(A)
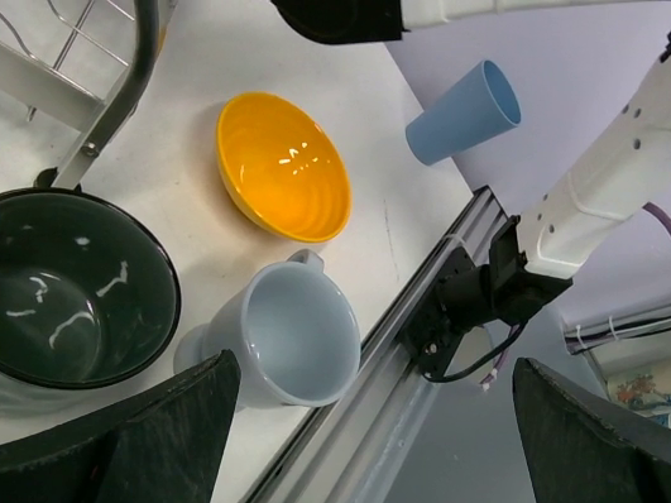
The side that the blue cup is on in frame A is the right.
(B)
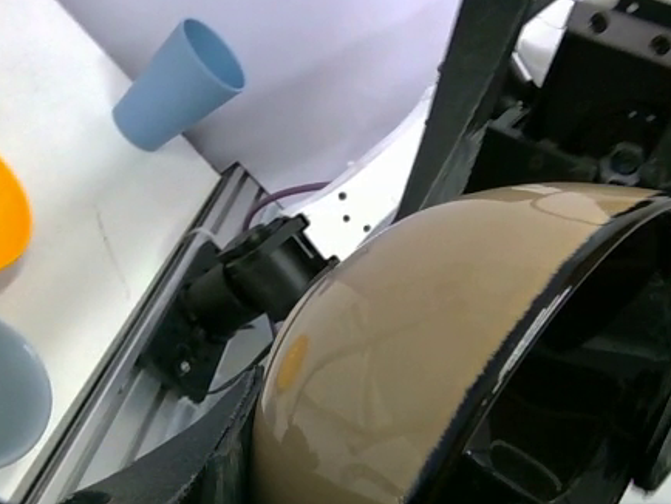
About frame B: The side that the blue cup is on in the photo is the left.
